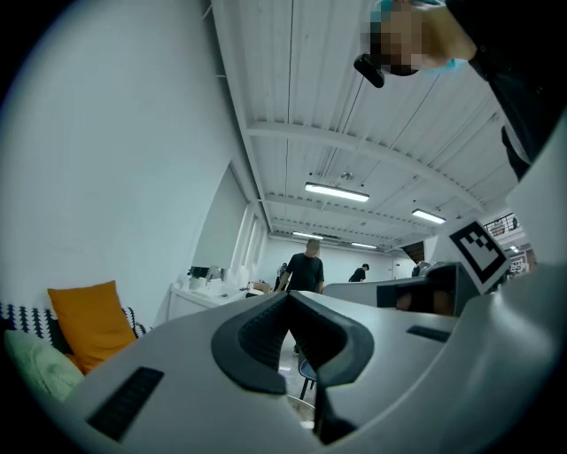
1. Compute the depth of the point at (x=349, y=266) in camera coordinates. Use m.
About 4.53 m.
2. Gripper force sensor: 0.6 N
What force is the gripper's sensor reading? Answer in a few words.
0.6 N
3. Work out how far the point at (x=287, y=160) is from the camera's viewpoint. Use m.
About 2.21 m.
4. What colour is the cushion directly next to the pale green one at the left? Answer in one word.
Orange
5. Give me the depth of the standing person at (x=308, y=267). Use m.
About 1.78 m.
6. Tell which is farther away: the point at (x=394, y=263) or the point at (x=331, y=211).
The point at (x=394, y=263).
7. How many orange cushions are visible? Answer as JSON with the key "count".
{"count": 1}
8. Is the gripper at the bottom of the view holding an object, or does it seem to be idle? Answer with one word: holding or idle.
idle
